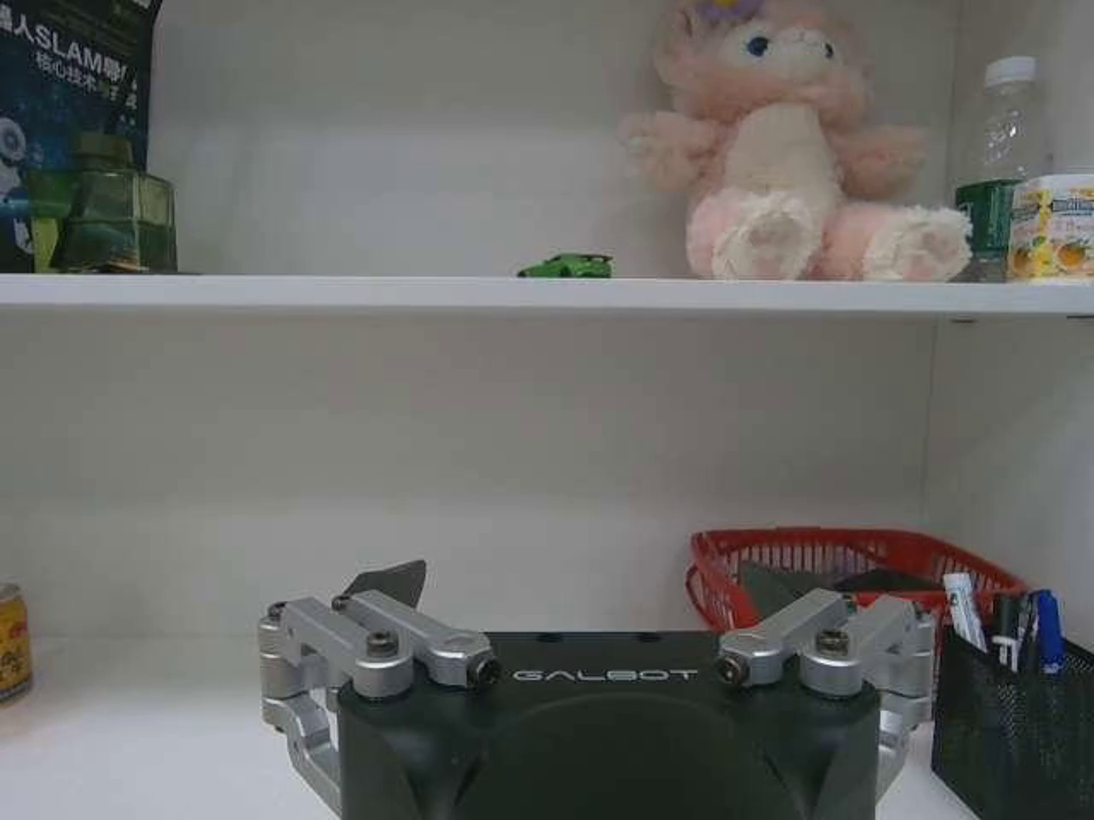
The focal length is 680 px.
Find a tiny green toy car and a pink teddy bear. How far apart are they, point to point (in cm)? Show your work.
Tiny green toy car: pixel (564, 263), depth: about 48.9 cm
Pink teddy bear: pixel (790, 144), depth: about 53.5 cm
Difference in the image plane: about 21.0 cm
Depth difference = 53.5 - 48.9 = 4.6 cm
Straight-line distance = sqrt(difference in the image plane^2 + depth difference^2) = sqrt(21.0^2 + 4.6^2) = 21.5 cm
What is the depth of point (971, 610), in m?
0.461
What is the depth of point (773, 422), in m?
0.683
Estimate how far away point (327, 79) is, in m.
0.634
